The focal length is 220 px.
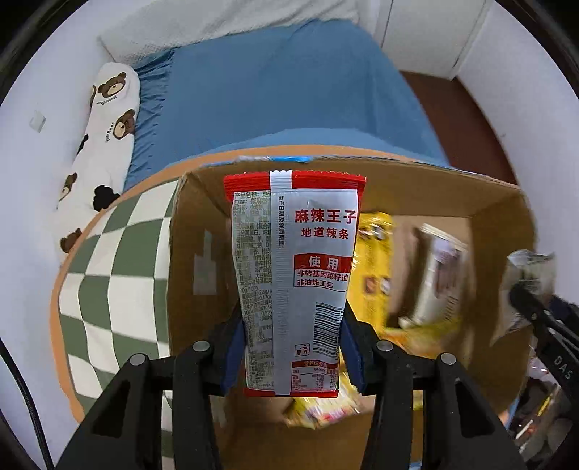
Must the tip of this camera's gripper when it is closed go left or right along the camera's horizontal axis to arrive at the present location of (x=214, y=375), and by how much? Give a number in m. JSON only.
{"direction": "left", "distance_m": 0.026}

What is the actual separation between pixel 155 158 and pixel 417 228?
878 mm

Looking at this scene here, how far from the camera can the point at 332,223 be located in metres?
0.085

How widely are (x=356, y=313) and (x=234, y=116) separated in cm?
77.9

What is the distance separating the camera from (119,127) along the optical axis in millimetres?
664

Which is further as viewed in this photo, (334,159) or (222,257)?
(222,257)

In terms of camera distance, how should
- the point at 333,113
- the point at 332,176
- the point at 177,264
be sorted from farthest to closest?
the point at 333,113
the point at 177,264
the point at 332,176

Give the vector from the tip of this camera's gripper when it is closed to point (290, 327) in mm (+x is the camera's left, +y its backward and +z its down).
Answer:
(1, 33, 4)

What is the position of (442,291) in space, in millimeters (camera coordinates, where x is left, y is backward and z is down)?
(-166, -199, 52)

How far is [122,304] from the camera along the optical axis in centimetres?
21.5

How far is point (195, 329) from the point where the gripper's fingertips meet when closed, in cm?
8.4

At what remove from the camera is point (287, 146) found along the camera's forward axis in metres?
0.276

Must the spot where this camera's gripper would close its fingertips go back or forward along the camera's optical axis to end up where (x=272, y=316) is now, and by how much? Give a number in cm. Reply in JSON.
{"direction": "back", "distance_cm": 3.4}

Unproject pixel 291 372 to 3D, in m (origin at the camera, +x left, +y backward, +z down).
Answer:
(0.000, -0.103, 0.068)

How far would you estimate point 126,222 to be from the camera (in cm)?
26.4

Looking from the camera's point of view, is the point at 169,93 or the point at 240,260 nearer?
the point at 240,260

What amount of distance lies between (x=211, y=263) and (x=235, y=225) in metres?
0.118

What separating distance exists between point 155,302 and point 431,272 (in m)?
0.311

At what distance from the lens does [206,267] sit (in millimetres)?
181

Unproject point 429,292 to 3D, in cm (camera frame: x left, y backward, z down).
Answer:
(-14.6, -19.9, 5.1)

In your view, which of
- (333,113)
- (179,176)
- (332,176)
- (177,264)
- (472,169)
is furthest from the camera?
(472,169)

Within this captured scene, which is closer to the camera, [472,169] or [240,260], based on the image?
[240,260]

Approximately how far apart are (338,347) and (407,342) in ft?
0.435

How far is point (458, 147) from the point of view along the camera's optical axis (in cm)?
111.6

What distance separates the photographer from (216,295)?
196 millimetres

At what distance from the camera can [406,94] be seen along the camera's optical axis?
26.04 inches

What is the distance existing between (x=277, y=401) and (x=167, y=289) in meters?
0.182
